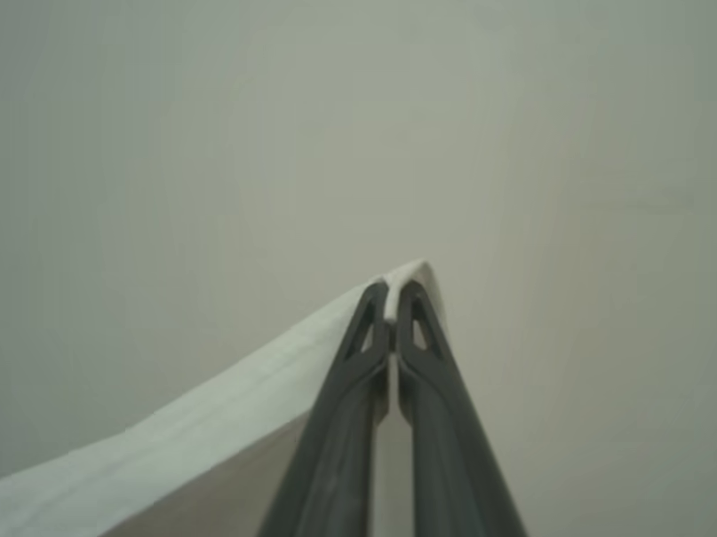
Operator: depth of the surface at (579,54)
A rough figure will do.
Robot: 33 cm.
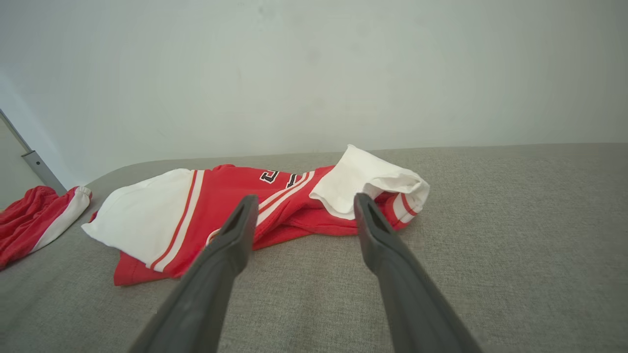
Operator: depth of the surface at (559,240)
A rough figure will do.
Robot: 18 cm.
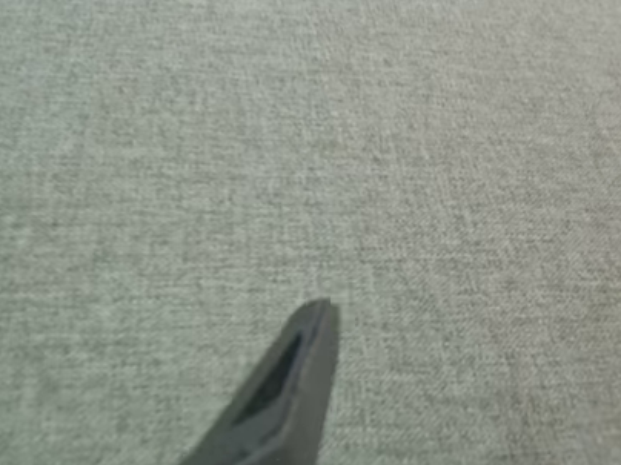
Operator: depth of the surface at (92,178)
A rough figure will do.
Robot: 16 cm.
